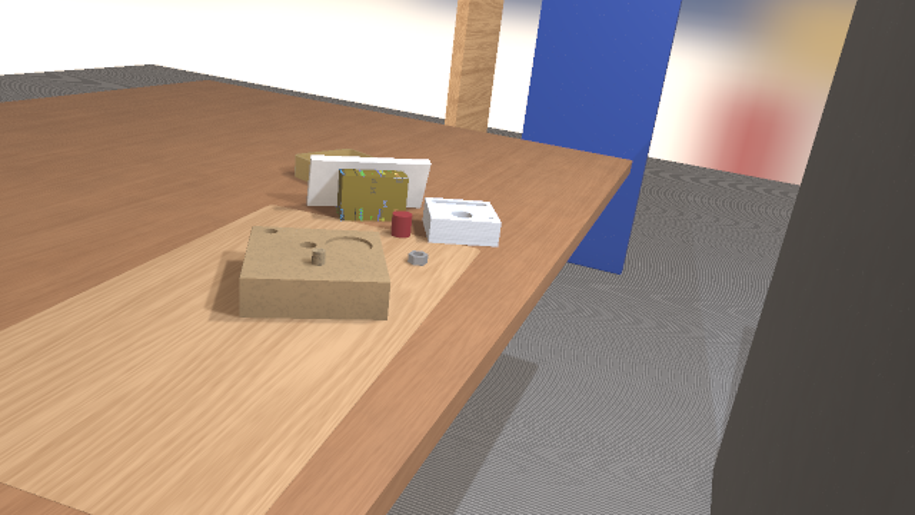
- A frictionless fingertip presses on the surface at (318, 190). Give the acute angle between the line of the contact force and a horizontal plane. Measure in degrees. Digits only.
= 22
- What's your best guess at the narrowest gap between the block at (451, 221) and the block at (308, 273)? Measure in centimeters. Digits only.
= 10.2
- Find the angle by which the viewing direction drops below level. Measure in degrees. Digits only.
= 21
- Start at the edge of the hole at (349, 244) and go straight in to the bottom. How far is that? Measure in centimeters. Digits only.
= 0.3
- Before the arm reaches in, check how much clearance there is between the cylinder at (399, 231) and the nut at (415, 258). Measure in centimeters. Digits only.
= 6.6
